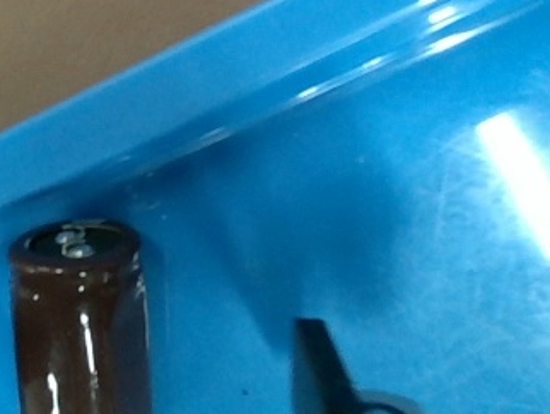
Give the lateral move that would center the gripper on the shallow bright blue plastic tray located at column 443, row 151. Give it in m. right by 0.068
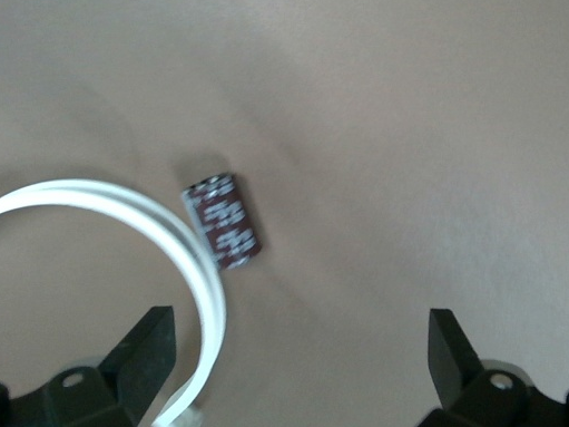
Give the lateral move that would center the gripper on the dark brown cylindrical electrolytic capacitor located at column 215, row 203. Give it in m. left by 0.048
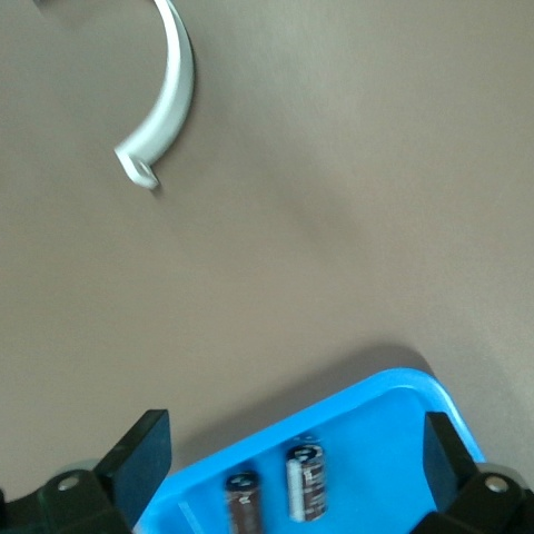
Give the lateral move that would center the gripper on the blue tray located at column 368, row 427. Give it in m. right by 0.045
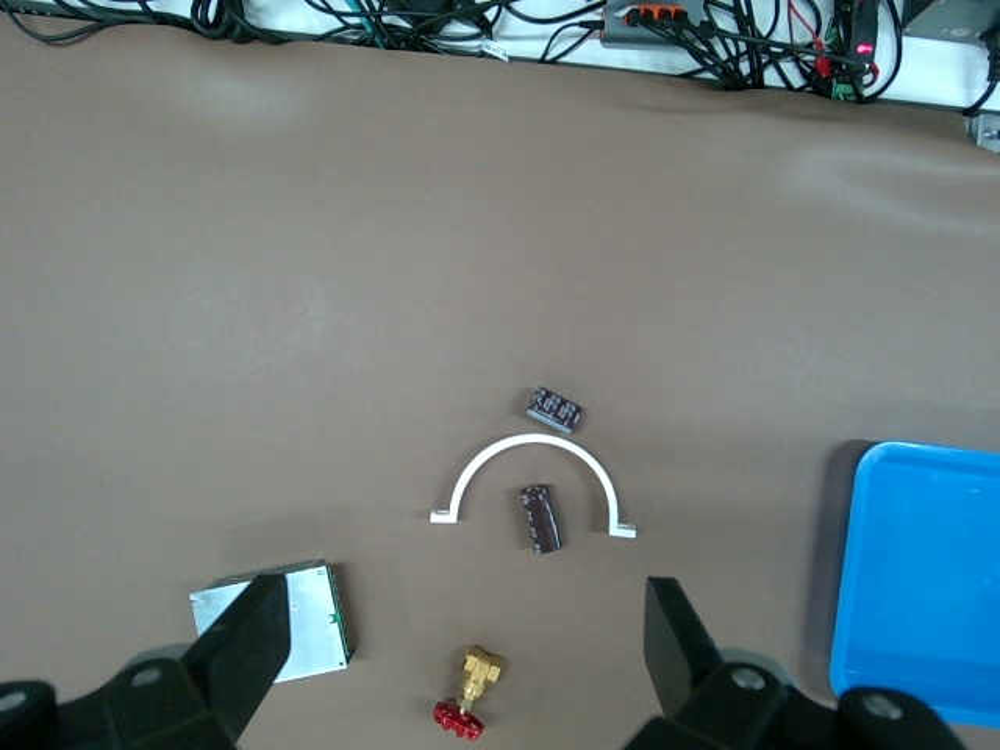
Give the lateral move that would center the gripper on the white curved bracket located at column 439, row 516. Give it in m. left by 0.053
